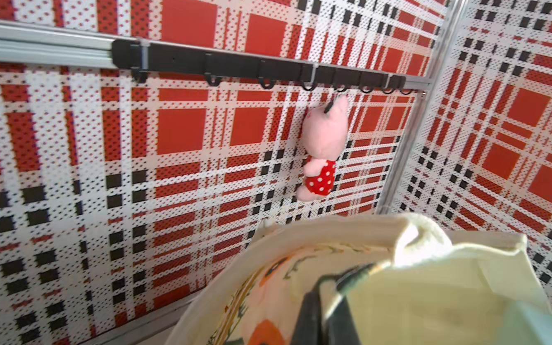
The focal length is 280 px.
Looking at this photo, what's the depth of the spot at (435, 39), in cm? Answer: 70.0 cm.
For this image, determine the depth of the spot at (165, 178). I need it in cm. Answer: 48.1 cm.
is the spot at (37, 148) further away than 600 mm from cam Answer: No.
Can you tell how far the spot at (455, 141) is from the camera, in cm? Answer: 74.1 cm.
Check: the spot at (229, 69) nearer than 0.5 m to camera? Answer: Yes.
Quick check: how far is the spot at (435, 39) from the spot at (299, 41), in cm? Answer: 48.8 cm.
